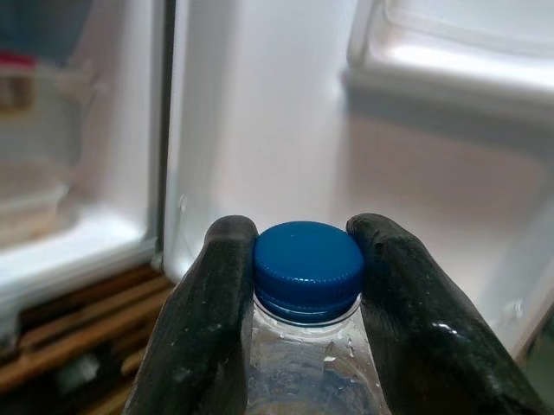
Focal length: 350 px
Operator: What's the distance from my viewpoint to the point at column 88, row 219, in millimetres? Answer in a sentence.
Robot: The camera sees the point at column 88, row 219 at a depth of 476 millimetres.
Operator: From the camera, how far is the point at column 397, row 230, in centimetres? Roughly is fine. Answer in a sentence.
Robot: Relative to the camera, the point at column 397, row 230 sits at a depth of 8 centimetres.
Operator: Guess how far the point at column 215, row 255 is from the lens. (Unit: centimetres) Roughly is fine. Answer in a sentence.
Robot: The distance between the lens and the point at column 215, row 255 is 7 centimetres.
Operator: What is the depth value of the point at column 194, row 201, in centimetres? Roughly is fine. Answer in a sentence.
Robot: The point at column 194, row 201 appears at a camera distance of 39 centimetres.
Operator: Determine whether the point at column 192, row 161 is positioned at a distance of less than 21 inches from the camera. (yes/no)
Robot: yes
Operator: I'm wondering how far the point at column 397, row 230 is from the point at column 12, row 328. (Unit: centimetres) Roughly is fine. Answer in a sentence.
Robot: The distance of the point at column 12, row 328 from the point at column 397, row 230 is about 41 centimetres.
